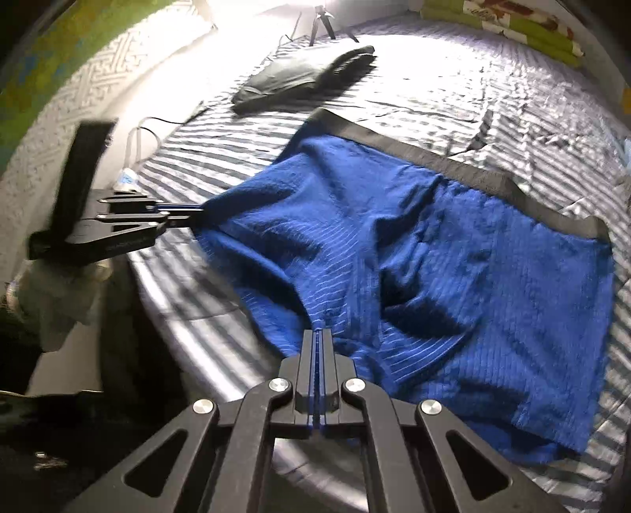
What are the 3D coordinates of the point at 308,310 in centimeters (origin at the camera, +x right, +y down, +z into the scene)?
(-0.5, 2.4, 15.7)

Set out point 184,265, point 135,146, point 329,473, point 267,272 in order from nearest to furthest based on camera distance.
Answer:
point 329,473
point 267,272
point 184,265
point 135,146

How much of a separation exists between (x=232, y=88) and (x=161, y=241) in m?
0.510

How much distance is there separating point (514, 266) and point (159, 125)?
30.33 inches

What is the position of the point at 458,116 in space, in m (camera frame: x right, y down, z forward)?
(0.182, -0.203, 0.226)

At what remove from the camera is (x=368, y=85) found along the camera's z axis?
0.308 m

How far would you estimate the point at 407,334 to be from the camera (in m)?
0.148

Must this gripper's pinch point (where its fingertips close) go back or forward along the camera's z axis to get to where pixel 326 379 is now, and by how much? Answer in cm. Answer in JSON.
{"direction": "back", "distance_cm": 4.5}

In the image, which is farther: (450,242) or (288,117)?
(288,117)

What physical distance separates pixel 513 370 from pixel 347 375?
12.1 cm

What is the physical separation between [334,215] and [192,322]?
167 millimetres

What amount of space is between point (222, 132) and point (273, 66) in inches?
8.38

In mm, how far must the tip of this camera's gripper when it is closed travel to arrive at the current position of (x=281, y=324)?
54

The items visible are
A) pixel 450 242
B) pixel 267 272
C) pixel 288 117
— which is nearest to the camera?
pixel 450 242

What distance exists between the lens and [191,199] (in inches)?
12.09

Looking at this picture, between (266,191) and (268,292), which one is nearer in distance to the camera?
(268,292)

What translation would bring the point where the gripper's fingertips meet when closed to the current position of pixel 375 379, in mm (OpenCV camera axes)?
(33, 25, 1)

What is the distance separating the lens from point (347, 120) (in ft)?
0.823

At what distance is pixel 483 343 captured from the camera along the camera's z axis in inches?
5.04

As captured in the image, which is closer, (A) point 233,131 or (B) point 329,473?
(B) point 329,473

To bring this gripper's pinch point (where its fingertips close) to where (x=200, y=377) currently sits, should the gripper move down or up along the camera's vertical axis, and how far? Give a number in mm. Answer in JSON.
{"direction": "down", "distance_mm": 54}

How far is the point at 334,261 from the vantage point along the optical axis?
0.560 ft

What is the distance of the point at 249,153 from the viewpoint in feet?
1.013

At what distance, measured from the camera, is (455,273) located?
150 millimetres

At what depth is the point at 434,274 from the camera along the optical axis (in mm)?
154

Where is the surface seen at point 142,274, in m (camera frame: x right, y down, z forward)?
(-0.236, 0.000, 0.270)

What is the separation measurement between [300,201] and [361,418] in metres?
0.190
